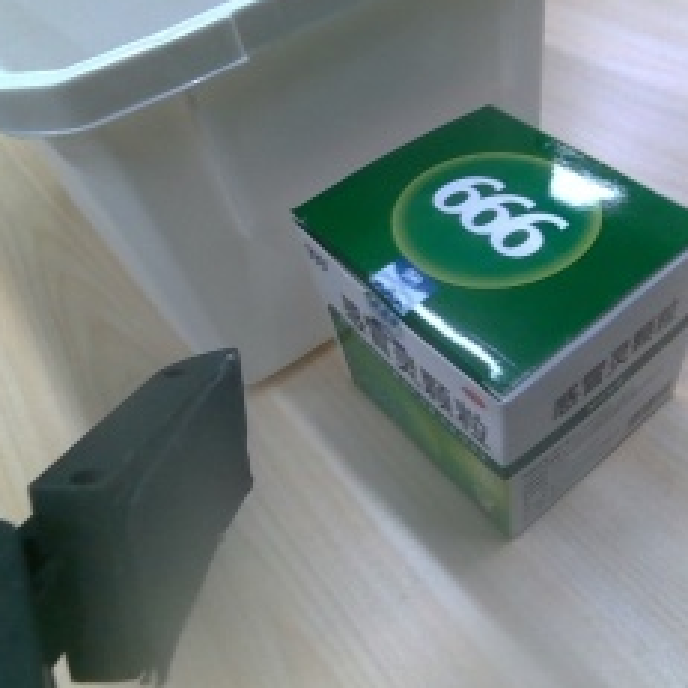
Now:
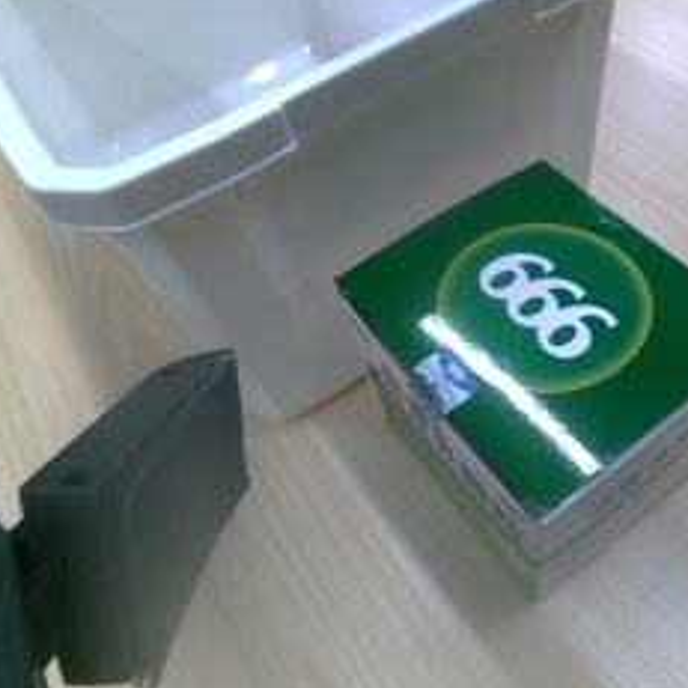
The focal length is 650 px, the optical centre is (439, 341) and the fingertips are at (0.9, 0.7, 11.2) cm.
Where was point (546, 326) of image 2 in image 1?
[499, 232]
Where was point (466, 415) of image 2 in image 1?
[424, 312]
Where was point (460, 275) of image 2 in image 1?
[413, 198]
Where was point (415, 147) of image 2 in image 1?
[365, 83]
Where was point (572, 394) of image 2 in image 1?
[527, 286]
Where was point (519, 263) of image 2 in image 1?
[471, 184]
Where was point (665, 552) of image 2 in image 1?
[637, 482]
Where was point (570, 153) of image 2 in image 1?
[517, 104]
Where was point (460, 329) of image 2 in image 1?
[415, 241]
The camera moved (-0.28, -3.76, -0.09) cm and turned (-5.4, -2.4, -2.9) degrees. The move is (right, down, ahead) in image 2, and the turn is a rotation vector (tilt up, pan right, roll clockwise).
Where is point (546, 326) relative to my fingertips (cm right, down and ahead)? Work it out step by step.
Match in image 1: (499, 232)
Lens distortion: small
With the camera's turn undone = (499, 232) rotated by (5.4, 2.4, 2.9) degrees = (535, 171)
Parallax in y = 171 - 326 = -155 px
Pixels from centre = 171 - 341 = -170 px
Depth = (focal length · move down - pixels from centre · move ahead) / parallax = (650 · (-3.76) - (-170) · (-0.09)) / (-155) = (-2444 - 15.3) / (-155) = -2459.3 / (-155) = 15.9 cm
Right of the camera = (x - centre x) · depth / focal length = (546 - 439) · 15.9 / 650 = 2.6 cm
Down from the camera = (y - centre y) · depth / focal length = (326 - 341) · 15.9 / 650 = -0.4 cm
Offset = (right, down, depth) - fingertips = (2.6, -0.4, 15.9) - (0.9, 0.7, 11.2) = (1.7, -1.1, 4.7) cm
Would closing now pinch that exact spot? no
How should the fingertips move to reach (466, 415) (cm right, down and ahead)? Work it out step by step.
Match in image 1: (424, 312)
Lens distortion: small
With the camera's turn undone = (424, 312) rotated by (5.4, 2.4, 2.9) degrees = (454, 250)
Parallax in y = 250 - 415 = -165 px
Pixels from centre = 250 - 341 = -91 px
Depth = (focal length · move down - pixels from centre · move ahead) / parallax = (650 · (-3.76) - (-91) · (-0.09)) / (-165) = (-2444 - 8.19) / (-165) = -2452.19 / (-165) = 14.9 cm
Right of the camera = (x - centre x) · depth / focal length = (466 - 439) · 14.9 / 650 = 0.6 cm
Down from the camera = (y - centre y) · depth / focal length = (415 - 341) · 14.9 / 650 = 1.7 cm
Offset = (right, down, depth) - fingertips = (0.6, 1.7, 14.9) - (0.9, 0.7, 11.2) = (-0.3, 1.0, 3.7) cm
Would closing now pinch that exact spot? no
